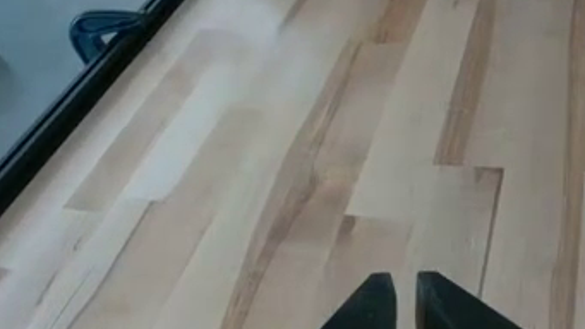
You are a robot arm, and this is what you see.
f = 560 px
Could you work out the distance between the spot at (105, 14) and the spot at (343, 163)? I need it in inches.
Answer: Going straight from the spot at (105, 14) to the spot at (343, 163) covers 12.9in.
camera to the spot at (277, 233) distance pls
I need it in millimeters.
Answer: The spot at (277, 233) sits 336mm from the camera.
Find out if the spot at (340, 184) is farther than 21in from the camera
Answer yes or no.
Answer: no
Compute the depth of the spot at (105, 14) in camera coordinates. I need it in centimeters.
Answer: From the lens, the spot at (105, 14) is about 56.6cm away.
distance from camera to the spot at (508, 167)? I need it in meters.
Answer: The estimated depth of the spot at (508, 167) from the camera is 0.313m.
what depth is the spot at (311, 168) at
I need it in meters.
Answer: The spot at (311, 168) has a depth from the camera of 0.367m.
